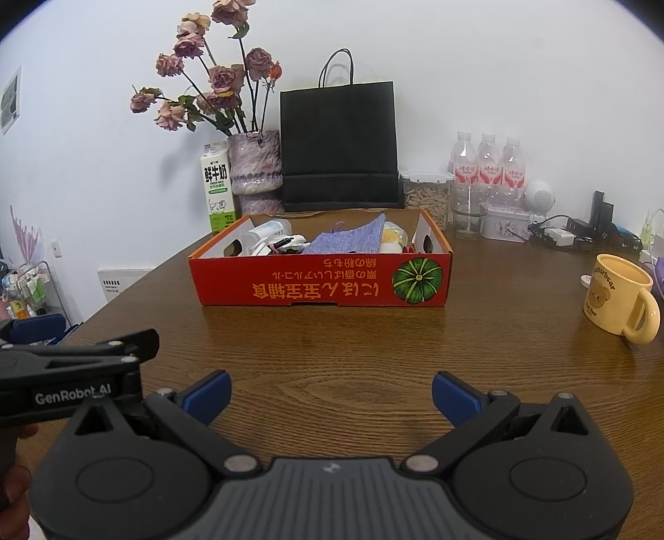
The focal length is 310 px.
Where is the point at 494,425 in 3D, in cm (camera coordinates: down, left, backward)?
(3.3, -4.2, -6.8)

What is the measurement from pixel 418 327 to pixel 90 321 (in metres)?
0.50

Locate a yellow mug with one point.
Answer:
(620, 299)

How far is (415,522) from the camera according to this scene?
3.9 centimetres

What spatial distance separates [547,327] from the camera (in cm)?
30.7

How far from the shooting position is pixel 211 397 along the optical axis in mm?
110

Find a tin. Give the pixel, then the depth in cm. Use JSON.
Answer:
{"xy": [506, 224], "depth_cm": 56.5}

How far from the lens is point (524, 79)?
492mm

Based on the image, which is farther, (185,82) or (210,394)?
(185,82)

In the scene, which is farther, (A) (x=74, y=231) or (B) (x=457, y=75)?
(A) (x=74, y=231)

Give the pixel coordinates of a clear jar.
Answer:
(425, 195)

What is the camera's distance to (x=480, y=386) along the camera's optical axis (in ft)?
0.80

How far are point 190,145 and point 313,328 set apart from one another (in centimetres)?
75.3

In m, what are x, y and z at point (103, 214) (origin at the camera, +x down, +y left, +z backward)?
(-0.340, 0.907, -0.938)

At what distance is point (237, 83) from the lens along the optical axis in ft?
1.60

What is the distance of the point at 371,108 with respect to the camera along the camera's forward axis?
535mm

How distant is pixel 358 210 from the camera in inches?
20.97

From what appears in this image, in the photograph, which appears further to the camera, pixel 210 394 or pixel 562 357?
pixel 562 357

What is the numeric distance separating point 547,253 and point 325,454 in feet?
1.90

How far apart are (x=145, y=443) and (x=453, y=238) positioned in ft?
2.08
